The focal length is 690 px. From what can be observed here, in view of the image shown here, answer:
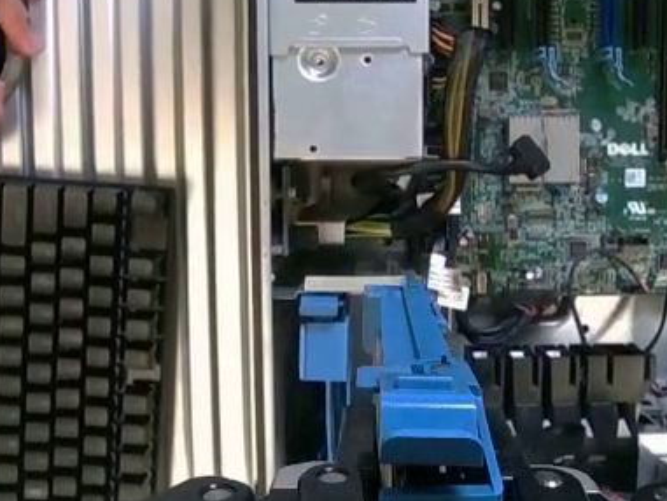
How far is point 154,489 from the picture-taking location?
46.5cm

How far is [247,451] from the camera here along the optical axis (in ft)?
1.559

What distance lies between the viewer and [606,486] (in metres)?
0.371

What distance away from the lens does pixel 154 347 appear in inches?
17.78

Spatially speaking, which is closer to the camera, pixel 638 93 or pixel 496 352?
pixel 496 352

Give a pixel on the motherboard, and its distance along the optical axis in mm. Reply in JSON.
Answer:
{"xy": [652, 72], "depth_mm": 423}

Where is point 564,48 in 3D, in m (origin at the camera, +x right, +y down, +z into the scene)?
(0.146, -0.128, 0.424)

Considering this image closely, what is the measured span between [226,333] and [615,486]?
0.257 meters

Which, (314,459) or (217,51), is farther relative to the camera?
(217,51)

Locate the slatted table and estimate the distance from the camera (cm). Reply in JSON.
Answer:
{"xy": [188, 18], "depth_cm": 45.3}

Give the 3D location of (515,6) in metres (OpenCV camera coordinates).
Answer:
(0.112, -0.150, 0.413)

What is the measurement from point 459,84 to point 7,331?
317mm

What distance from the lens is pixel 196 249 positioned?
1.532 feet

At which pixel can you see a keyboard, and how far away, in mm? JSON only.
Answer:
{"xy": [63, 368], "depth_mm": 445}

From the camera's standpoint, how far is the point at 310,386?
339 millimetres

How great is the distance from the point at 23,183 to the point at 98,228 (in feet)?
0.189

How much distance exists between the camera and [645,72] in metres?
0.424

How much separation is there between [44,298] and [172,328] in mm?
82

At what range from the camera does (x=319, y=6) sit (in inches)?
11.13

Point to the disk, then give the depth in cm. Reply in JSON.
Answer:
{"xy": [436, 482], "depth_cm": 11.5}

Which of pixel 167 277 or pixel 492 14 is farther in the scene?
pixel 167 277
